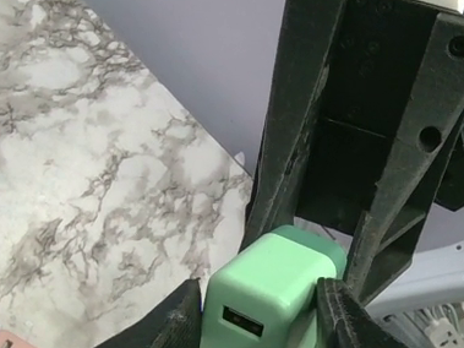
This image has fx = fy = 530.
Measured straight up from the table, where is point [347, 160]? About 15.1 inches
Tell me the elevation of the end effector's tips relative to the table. About 15.1 inches
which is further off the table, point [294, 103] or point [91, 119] Point [294, 103]
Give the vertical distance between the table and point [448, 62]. About 17.3 inches
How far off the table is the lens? About 18.9 inches
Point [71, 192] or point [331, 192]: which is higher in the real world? Point [331, 192]
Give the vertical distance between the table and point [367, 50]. About 16.3 inches
